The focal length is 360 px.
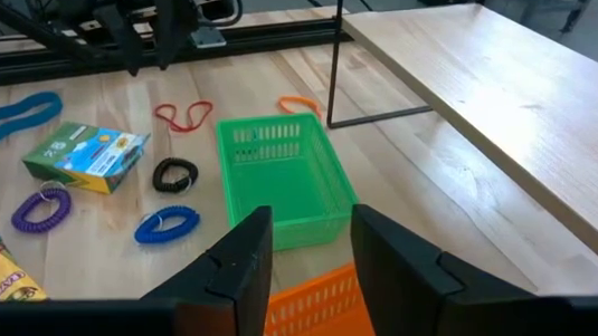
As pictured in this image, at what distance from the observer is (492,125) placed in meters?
0.26

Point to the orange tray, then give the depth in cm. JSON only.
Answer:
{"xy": [310, 307], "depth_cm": 26.6}

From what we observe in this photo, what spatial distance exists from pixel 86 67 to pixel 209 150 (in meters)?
0.28

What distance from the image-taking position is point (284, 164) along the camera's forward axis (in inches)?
16.96

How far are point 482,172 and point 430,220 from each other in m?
0.12

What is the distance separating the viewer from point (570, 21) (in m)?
3.08

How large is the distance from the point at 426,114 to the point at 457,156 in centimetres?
9.4

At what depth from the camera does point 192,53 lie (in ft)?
1.98

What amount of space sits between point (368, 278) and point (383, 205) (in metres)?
0.31

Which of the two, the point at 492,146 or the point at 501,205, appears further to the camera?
the point at 501,205

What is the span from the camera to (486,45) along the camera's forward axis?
1.215ft

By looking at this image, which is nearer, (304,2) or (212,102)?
(212,102)

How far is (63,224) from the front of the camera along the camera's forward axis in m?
0.34

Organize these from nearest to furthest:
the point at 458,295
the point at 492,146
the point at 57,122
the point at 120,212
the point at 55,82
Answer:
the point at 458,295 → the point at 492,146 → the point at 120,212 → the point at 57,122 → the point at 55,82

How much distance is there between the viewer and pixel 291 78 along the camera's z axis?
1.914ft

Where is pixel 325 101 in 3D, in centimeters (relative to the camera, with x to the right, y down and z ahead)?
(3.9, -9.9, 54.2)

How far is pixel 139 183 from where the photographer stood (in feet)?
1.29

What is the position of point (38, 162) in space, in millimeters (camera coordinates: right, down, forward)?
(-272, -6, 367)
